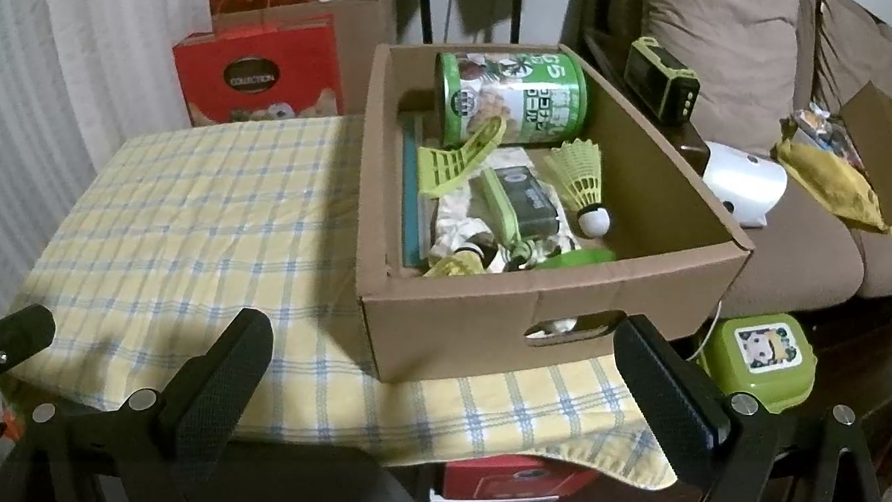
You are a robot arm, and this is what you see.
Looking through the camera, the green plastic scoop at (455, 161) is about 0.407 meters away.
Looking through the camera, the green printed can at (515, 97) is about 0.387 meters away.
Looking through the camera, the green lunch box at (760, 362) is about 0.518 meters away.
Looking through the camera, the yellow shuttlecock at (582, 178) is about 0.345 meters away.
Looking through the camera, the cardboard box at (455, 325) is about 0.200 meters away.
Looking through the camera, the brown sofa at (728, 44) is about 0.766 meters away.
